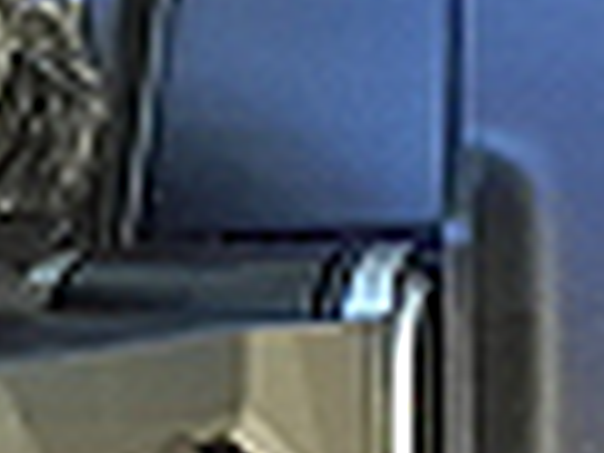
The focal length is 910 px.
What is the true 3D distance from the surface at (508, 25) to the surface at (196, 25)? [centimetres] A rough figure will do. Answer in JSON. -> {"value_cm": 18}
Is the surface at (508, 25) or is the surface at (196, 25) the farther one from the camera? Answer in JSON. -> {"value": "surface at (196, 25)"}
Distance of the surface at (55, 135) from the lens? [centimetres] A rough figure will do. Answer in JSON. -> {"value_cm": 36}
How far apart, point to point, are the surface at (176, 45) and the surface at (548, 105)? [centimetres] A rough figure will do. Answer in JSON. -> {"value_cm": 21}
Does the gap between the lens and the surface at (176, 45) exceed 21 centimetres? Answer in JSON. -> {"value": true}
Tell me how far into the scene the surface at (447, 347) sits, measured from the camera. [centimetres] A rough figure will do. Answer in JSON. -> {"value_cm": 36}
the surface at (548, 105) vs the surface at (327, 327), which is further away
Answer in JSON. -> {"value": "surface at (548, 105)"}
